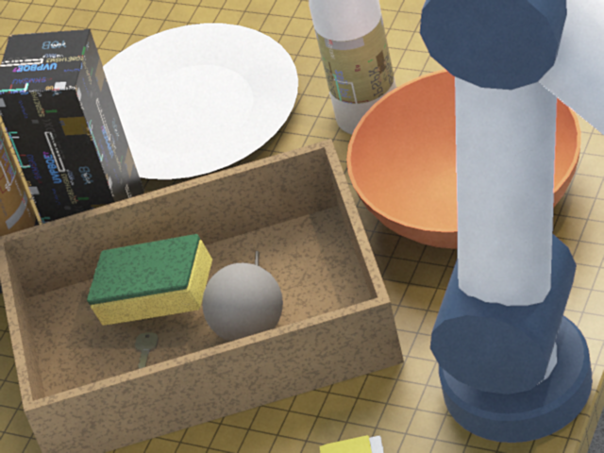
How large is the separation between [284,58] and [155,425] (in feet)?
1.424

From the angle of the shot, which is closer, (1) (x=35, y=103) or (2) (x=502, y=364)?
(2) (x=502, y=364)

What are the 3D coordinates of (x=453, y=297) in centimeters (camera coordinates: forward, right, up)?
(160.0, 11.3, -5.3)

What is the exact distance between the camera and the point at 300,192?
185.1cm

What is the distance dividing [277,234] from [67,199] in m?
0.185

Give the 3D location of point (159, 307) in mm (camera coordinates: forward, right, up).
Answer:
(1766, -118, -67)

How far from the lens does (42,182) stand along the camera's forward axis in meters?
1.831

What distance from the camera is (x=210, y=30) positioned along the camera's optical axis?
6.720 feet

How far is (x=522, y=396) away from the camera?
5.406ft

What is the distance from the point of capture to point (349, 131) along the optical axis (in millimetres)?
1935

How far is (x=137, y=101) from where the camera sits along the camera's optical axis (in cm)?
201.4

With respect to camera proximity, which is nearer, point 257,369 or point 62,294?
point 257,369

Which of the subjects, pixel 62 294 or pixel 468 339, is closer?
pixel 468 339

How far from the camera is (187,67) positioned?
203.5cm

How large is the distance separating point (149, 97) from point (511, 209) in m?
0.601

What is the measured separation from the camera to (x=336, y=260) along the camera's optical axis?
5.996 feet

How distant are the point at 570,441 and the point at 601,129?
1.136ft
